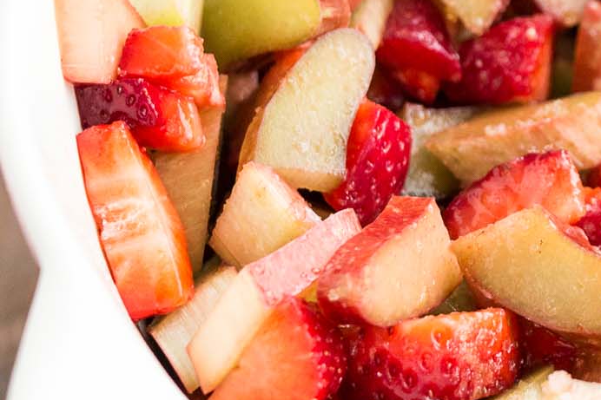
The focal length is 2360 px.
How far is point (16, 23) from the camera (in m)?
0.36
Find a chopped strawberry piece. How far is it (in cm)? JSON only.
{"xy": [135, 222], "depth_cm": 37.0}
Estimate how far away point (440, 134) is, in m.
0.43
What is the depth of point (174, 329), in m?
0.38
